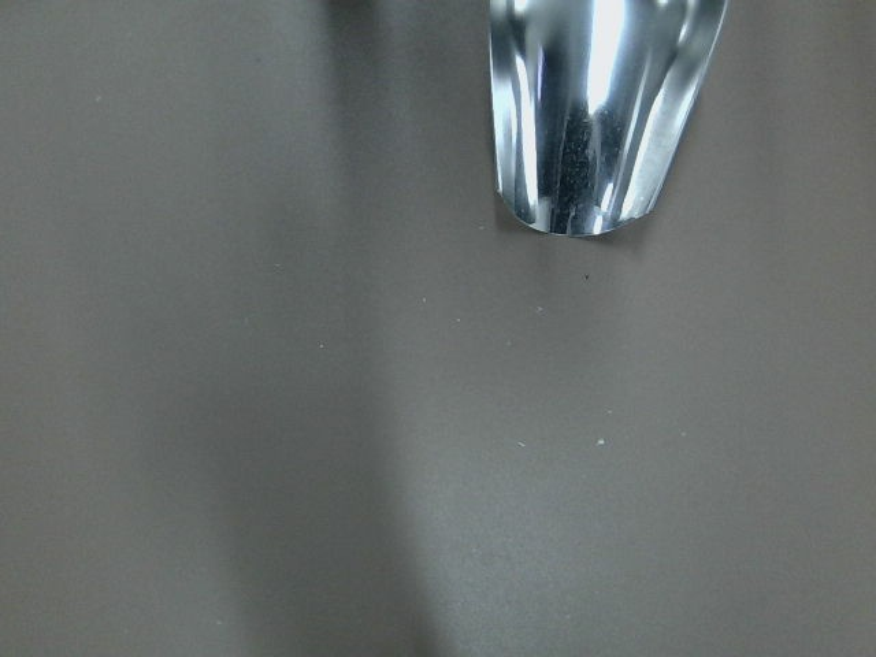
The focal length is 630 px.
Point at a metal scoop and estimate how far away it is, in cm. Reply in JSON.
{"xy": [597, 78], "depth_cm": 27.5}
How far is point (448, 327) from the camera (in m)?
0.31
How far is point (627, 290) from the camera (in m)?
0.30
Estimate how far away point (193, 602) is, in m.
0.31
